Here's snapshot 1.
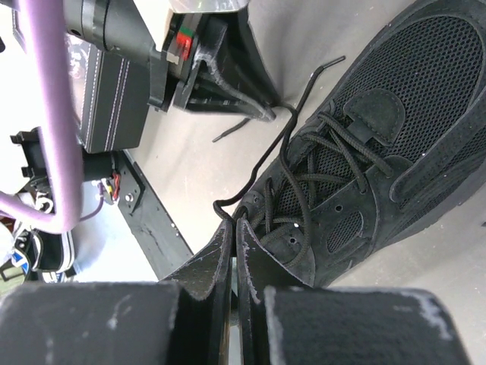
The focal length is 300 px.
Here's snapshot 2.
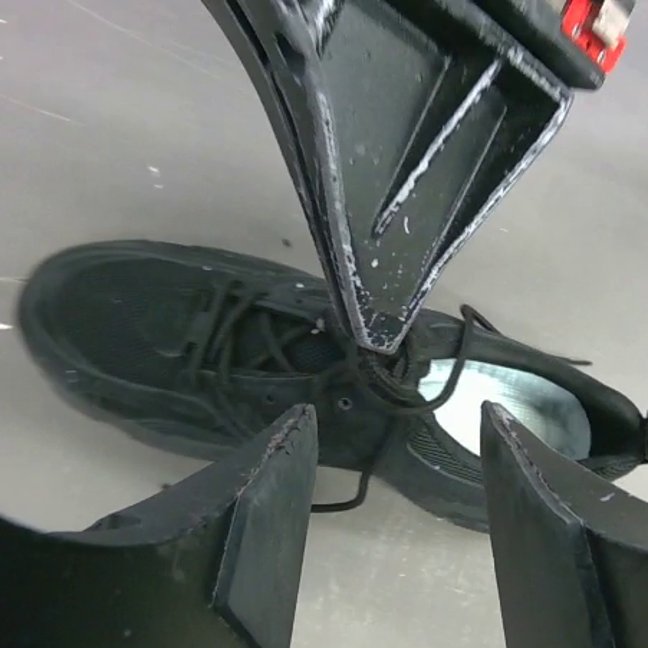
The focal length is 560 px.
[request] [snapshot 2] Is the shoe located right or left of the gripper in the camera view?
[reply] left
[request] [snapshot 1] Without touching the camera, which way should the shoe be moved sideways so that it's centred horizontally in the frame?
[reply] left
